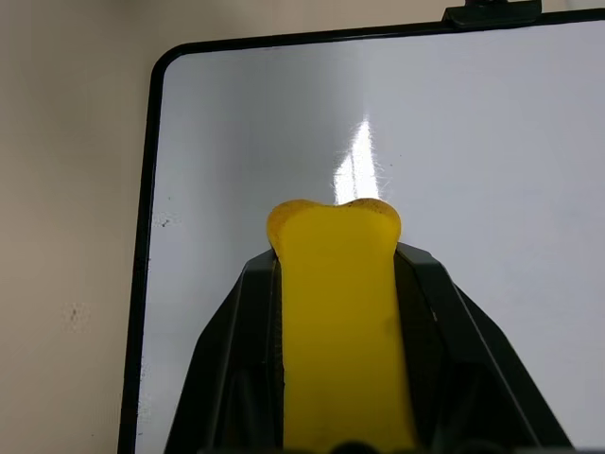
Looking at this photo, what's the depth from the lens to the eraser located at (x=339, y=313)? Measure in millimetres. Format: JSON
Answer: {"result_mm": 80}
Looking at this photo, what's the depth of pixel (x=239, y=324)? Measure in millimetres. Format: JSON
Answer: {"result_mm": 69}
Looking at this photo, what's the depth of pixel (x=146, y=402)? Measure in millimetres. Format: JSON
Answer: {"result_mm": 101}
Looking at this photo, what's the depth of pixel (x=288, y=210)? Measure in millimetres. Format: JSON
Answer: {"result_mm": 91}
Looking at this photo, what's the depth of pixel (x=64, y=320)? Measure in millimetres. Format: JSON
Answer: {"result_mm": 102}
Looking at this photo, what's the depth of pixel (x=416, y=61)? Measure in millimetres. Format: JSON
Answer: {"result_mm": 123}
